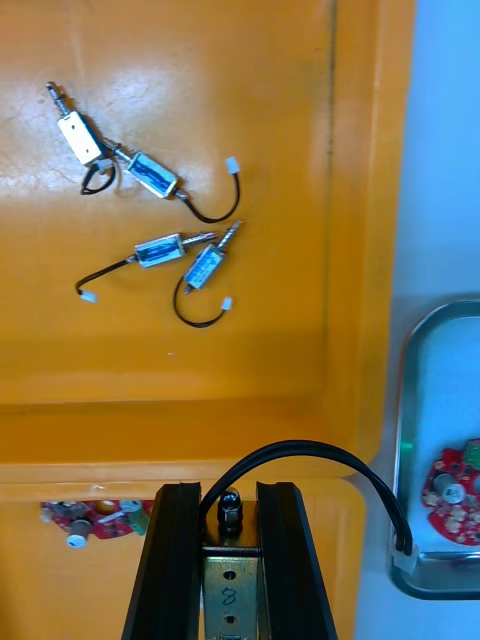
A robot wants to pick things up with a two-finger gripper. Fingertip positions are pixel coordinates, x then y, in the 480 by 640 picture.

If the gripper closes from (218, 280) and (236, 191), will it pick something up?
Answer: No

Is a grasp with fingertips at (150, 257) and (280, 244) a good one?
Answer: No

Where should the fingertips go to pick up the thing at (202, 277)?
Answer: [[196, 238], [230, 270]]

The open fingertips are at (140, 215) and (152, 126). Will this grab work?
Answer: Yes

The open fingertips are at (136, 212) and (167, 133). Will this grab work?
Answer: Yes

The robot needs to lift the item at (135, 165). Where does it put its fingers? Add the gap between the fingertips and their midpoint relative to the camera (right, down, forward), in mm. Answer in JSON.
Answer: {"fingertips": [[131, 195], [160, 143]], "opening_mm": 37, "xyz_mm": [-54, -89, 248]}

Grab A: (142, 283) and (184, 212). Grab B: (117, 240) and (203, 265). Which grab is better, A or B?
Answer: A

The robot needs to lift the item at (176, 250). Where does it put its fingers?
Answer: [[153, 221], [171, 275]]

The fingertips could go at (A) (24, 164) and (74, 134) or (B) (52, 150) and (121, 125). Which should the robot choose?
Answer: B

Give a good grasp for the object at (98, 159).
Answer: [[55, 140], [103, 110]]

